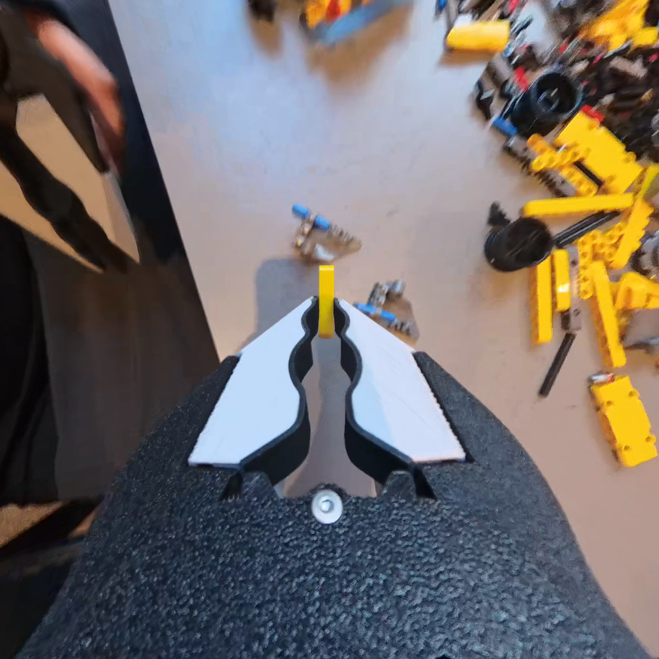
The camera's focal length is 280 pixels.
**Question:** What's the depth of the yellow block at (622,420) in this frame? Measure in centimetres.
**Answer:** 18.1cm.

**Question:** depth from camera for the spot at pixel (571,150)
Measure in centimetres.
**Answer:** 17.5cm.

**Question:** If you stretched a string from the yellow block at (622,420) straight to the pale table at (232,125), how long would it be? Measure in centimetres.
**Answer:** 31.8cm.

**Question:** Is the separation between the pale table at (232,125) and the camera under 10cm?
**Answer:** No.

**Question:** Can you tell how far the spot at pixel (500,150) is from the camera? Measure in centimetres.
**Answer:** 18.4cm.

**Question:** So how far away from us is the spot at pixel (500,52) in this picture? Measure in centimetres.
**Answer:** 17.9cm.

